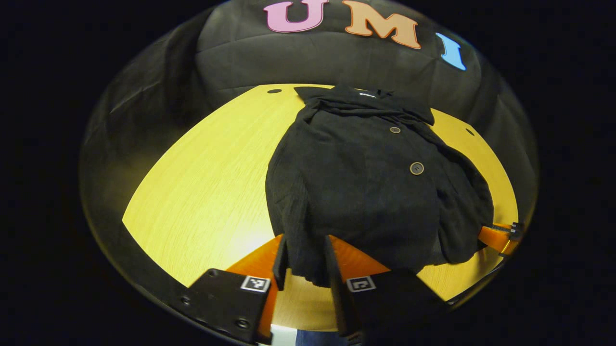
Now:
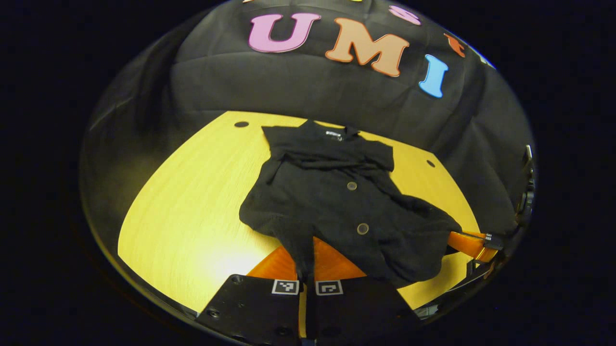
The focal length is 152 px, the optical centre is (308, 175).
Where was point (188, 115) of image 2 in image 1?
[220, 93]
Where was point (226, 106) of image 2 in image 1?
[257, 81]
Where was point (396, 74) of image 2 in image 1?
[418, 46]
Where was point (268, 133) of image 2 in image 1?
[301, 91]
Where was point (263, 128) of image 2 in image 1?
[296, 88]
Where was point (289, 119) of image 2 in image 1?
[321, 85]
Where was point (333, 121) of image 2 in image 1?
[365, 88]
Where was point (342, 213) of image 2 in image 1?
[389, 152]
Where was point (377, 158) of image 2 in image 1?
[416, 111]
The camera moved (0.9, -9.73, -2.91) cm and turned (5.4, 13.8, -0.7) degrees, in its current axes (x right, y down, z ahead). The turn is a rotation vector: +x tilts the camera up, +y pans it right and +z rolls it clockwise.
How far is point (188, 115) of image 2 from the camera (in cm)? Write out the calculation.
Same point in image 1: (220, 93)
Lens distortion: too large to triangulate
Depth ≈ 61.4 cm
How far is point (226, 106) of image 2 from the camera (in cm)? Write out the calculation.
Same point in image 1: (257, 81)
Lens distortion: too large to triangulate
Depth ≈ 61.1 cm
